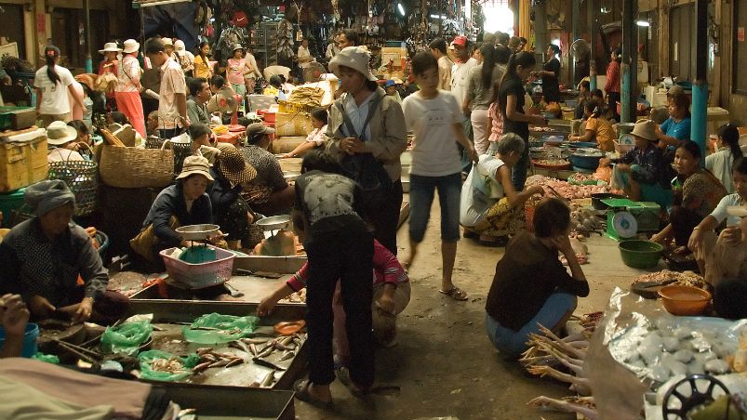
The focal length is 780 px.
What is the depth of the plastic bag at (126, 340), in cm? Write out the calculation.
Opposite edges: (100, 341), (151, 336)
True size ≈ 33.3 cm
Size in pixels = √((151 - 100)² + (341 - 336)²) = 51 px
Depth = focal length × true size / size in pixels = 780 × 33.3 / 51 = 509.3 cm
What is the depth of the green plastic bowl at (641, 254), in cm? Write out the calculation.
Opposite edges: (618, 246), (663, 255)
True size ≈ 40.1 cm
Size in pixels = √((663 - 618)² + (255 - 246)²) = 46 px
Depth = focal length × true size / size in pixels = 780 × 40.1 / 46 = 680.0 cm
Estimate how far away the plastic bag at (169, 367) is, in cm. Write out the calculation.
Opposite edges: (137, 357), (198, 362)
True size ≈ 37.4 cm
Size in pixels = √((198 - 137)² + (362 - 357)²) = 61 px
Depth = focal length × true size / size in pixels = 780 × 37.4 / 61 = 478.2 cm
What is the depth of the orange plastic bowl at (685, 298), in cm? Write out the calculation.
Opposite edges: (659, 298), (711, 298)
True size ≈ 34.4 cm
Size in pixels = 711 - 659 = 52 px
Depth = focal length × true size / size in pixels = 780 × 34.4 / 52 = 516.0 cm
